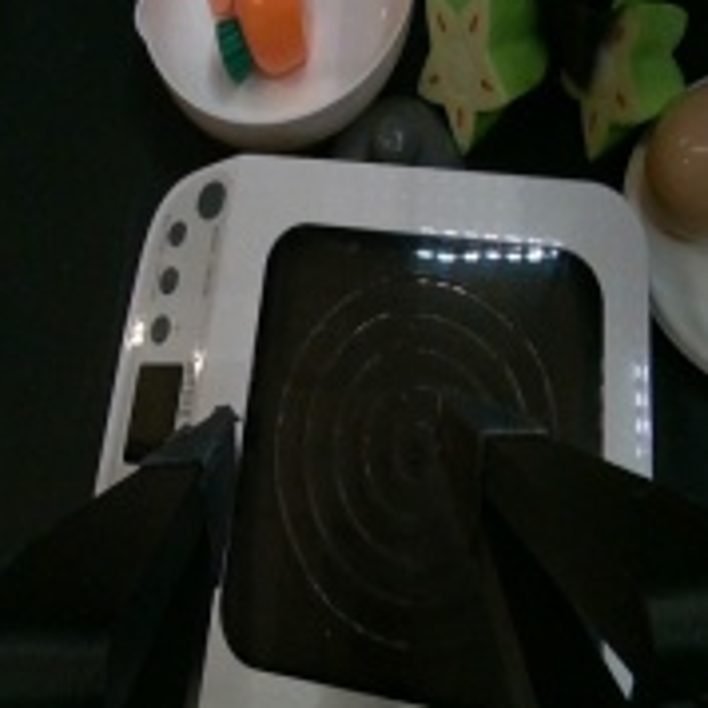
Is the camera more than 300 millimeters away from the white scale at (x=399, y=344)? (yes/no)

No

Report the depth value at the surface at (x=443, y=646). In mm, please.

Its depth is about 183 millimeters.

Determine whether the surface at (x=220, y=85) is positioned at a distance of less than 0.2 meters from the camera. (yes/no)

No

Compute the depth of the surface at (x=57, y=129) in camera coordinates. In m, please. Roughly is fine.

Maybe 0.27 meters.

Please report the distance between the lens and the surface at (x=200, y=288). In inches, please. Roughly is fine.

I'd say 9 inches.

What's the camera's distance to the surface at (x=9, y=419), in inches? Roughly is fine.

9 inches.

